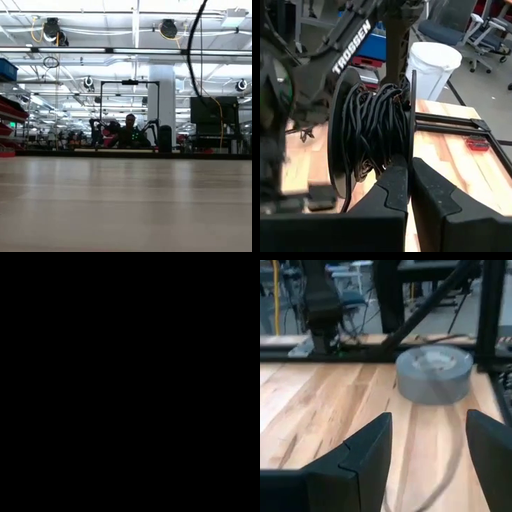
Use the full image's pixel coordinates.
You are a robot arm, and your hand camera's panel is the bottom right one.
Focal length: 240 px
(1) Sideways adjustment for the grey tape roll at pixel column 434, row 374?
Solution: 1.2in to the right
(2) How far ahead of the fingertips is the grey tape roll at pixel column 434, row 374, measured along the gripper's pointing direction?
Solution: Around 11.3in
